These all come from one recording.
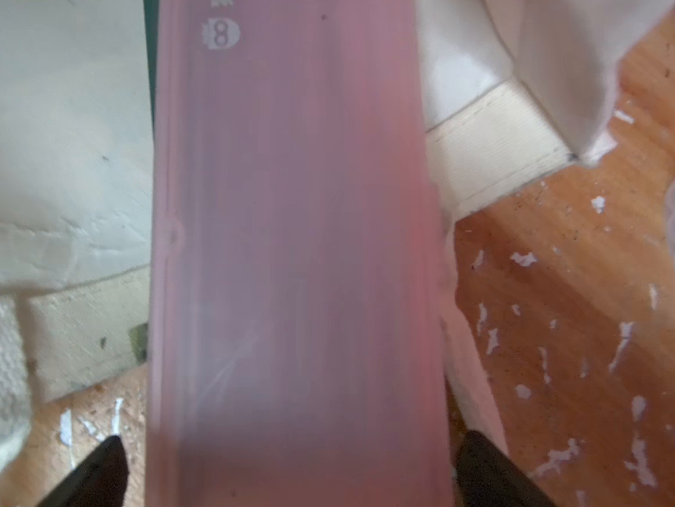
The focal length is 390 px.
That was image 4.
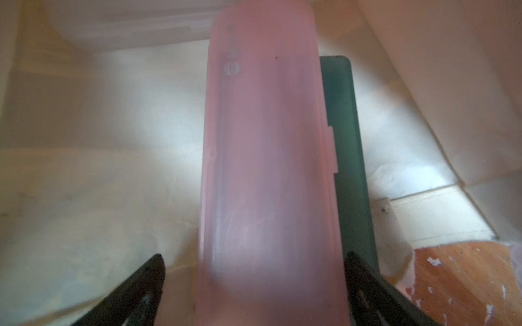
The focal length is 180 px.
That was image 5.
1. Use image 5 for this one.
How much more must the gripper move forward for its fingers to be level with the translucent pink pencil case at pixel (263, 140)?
Along the gripper's pointing direction, the translucent pink pencil case at pixel (263, 140) lies ahead of the fingertips by 0.036 m.
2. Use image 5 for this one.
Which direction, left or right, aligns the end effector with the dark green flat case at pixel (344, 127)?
Measured against the claw, the dark green flat case at pixel (344, 127) lies right.
